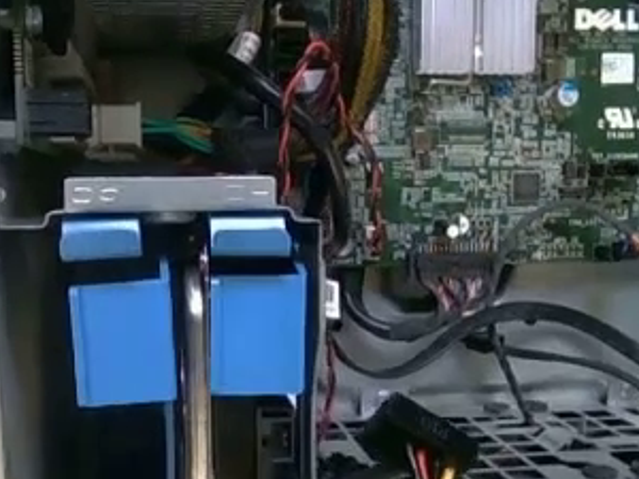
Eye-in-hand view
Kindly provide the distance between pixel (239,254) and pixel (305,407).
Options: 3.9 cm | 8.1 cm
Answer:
3.9 cm
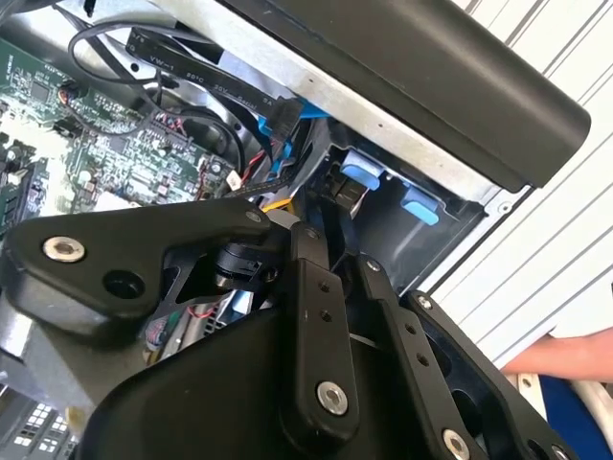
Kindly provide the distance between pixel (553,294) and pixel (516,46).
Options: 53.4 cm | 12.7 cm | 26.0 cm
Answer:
26.0 cm
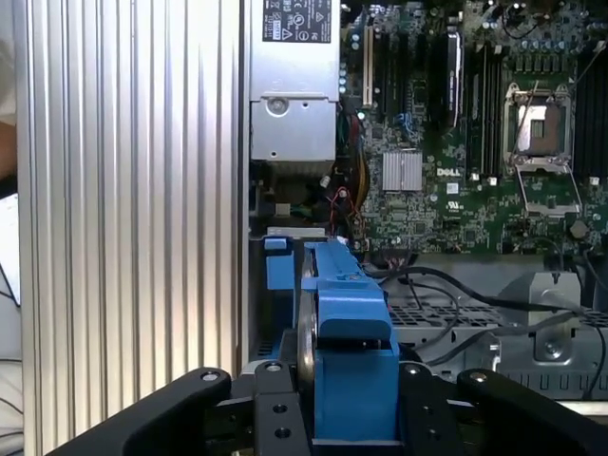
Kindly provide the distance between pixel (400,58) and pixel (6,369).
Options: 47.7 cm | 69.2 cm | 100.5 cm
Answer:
69.2 cm
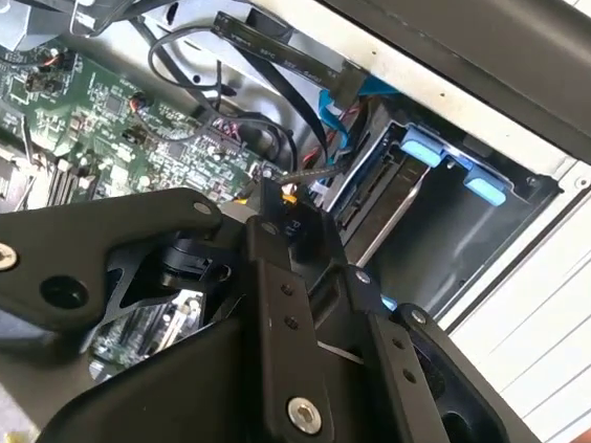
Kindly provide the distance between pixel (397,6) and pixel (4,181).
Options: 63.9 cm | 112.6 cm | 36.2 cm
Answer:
36.2 cm
